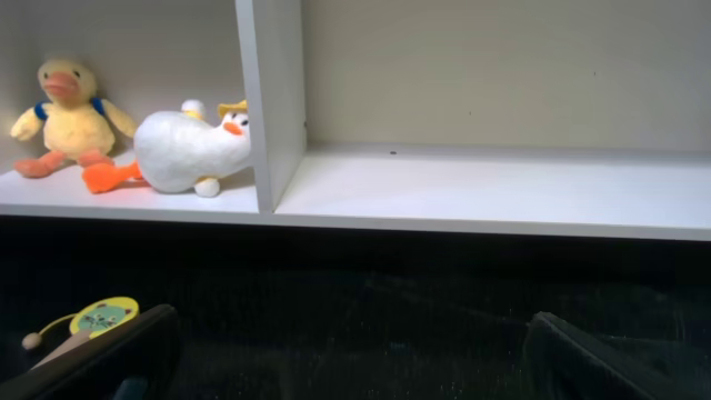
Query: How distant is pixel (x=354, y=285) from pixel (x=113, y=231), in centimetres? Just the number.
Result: 32
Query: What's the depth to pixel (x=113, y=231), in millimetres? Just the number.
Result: 456
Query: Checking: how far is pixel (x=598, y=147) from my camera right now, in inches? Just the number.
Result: 19
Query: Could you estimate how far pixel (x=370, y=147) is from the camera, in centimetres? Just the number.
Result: 49
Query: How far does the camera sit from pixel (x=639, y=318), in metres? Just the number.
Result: 0.33
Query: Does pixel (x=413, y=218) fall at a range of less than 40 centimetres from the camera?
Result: yes
